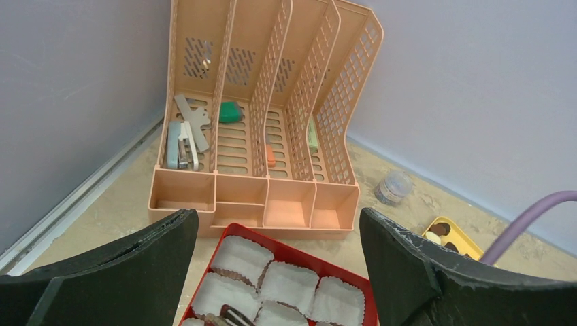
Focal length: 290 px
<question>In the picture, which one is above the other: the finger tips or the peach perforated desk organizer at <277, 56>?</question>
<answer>the peach perforated desk organizer at <277, 56></answer>
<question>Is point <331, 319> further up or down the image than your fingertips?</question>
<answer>down</answer>
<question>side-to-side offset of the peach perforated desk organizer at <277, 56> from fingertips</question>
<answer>1.7 cm left</answer>
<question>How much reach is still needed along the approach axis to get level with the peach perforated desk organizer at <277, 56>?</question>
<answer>36.2 cm</answer>
